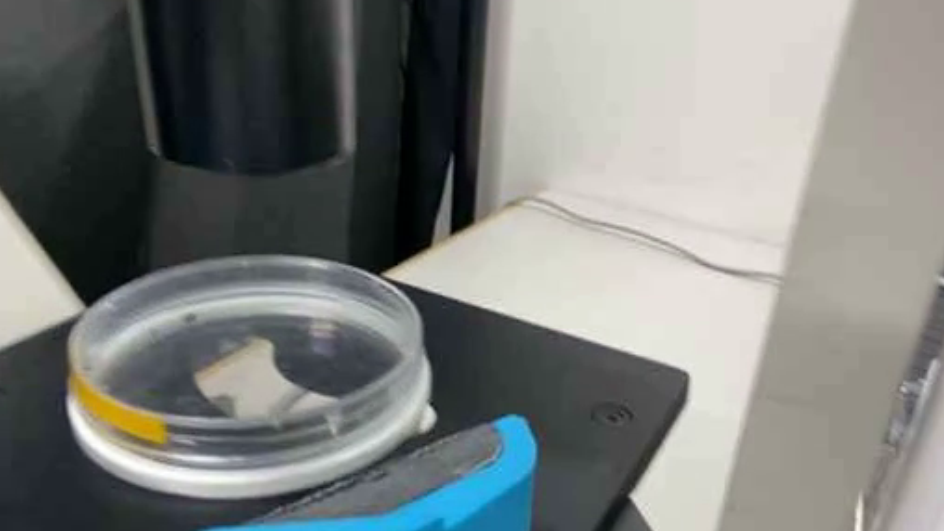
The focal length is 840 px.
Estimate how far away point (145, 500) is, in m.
0.20
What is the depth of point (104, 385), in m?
0.21
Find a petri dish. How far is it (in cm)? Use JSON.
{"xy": [233, 375], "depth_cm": 24.0}
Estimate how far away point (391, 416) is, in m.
0.23
